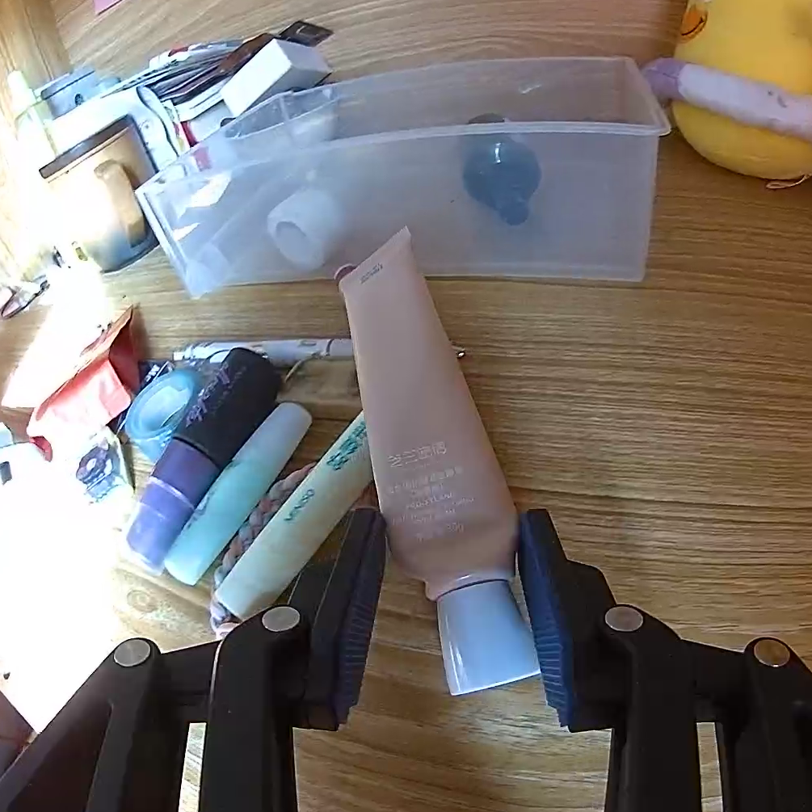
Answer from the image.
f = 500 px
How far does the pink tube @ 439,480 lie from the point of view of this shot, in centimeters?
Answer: Looks like 12.3cm.
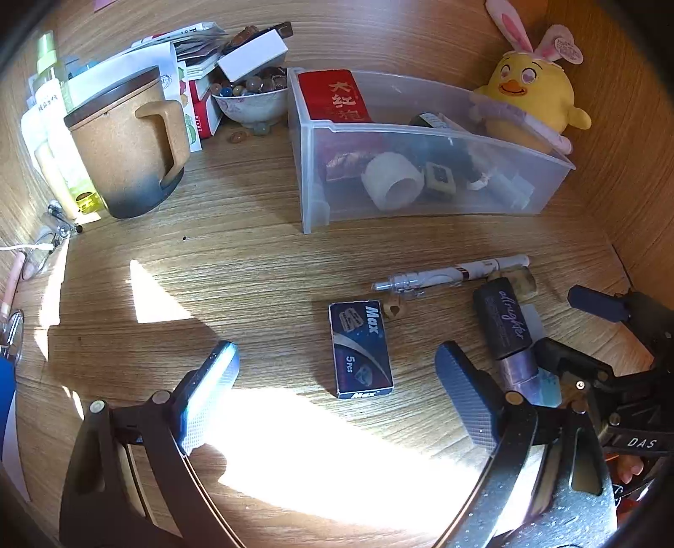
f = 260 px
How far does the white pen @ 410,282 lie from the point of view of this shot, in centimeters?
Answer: Looks like 14.3cm.
